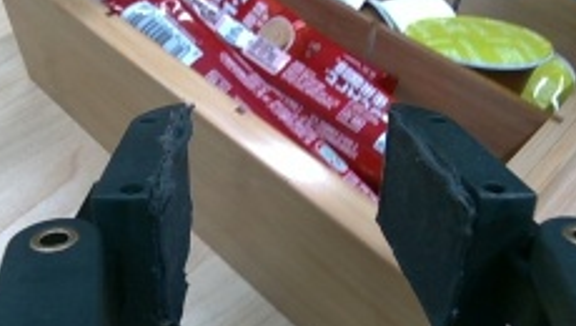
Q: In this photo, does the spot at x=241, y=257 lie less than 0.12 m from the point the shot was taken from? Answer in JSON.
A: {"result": false}
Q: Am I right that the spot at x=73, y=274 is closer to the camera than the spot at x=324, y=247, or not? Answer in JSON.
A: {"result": true}
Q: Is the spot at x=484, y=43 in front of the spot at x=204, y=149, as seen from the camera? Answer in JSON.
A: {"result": false}
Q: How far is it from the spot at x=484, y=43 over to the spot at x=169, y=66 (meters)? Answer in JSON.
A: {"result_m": 0.114}
